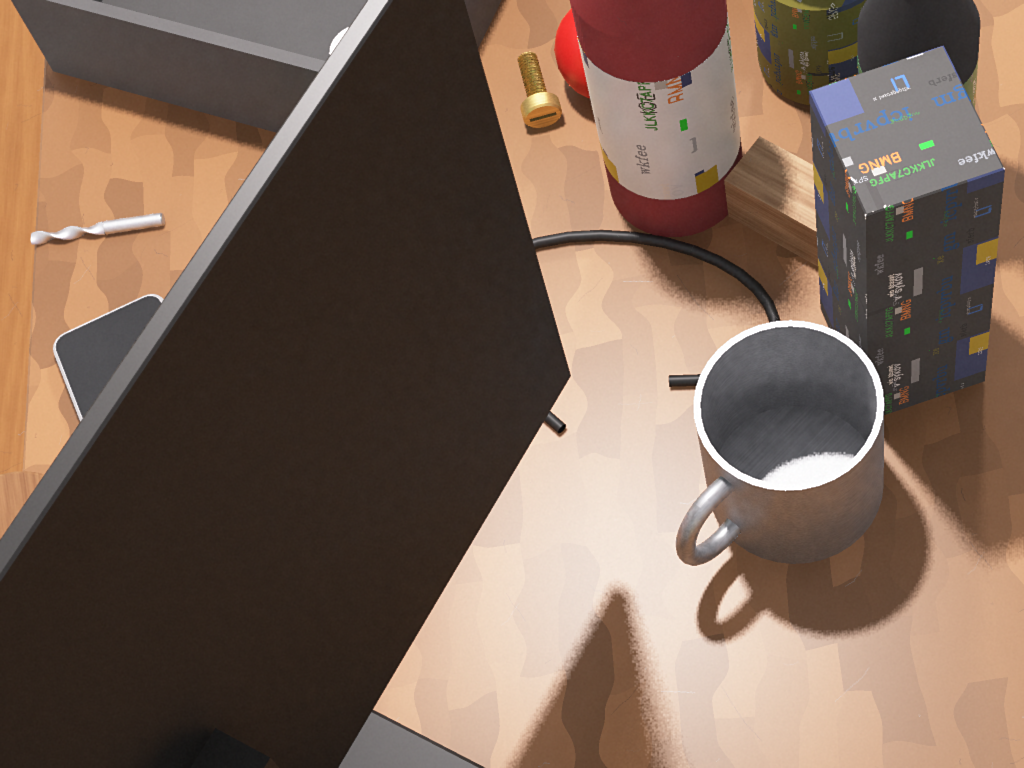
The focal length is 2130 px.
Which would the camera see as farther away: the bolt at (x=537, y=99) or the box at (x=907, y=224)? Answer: It's the bolt.
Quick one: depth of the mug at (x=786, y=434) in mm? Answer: The depth is 1113 mm.
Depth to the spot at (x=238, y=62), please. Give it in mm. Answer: Roughly 1195 mm from the viewpoint.
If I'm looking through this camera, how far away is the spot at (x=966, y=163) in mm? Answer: Close to 934 mm.
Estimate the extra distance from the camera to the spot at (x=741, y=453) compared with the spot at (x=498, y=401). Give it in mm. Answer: Looks like 187 mm.
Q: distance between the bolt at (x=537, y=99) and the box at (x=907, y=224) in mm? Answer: Just about 321 mm.
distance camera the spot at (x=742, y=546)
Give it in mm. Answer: The camera is 1090 mm from the spot at (x=742, y=546).
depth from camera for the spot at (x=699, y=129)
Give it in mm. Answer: It's roughly 1094 mm from the lens.
